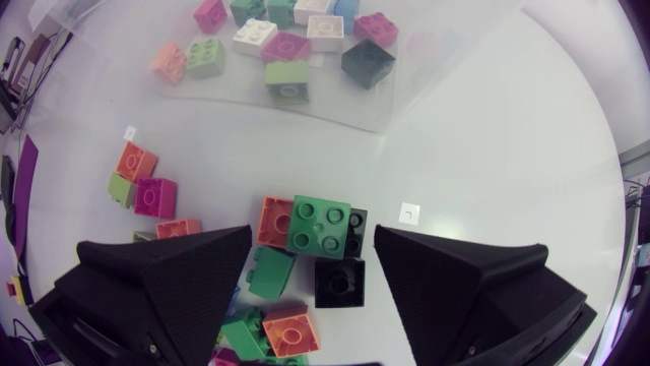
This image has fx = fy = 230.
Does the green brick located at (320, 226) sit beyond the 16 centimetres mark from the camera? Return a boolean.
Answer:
false
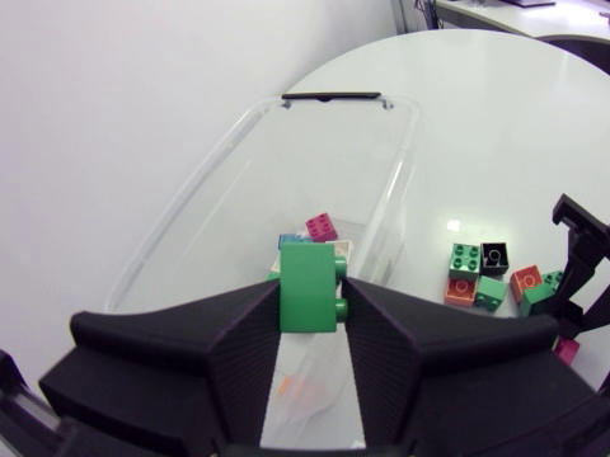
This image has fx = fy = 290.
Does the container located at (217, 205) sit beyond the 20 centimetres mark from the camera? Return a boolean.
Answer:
true
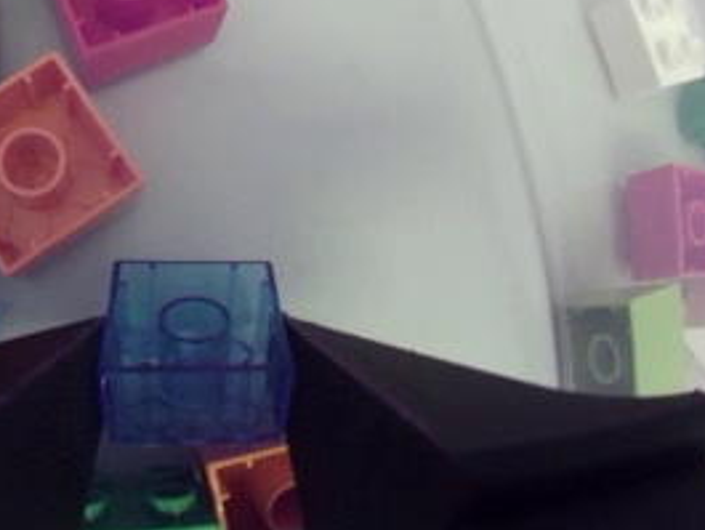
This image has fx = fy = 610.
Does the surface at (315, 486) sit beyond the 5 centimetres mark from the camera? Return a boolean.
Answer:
true
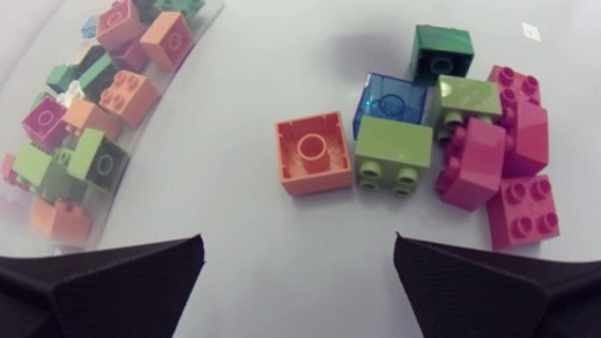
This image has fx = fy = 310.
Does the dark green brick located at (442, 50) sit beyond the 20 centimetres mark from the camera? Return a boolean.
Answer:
false
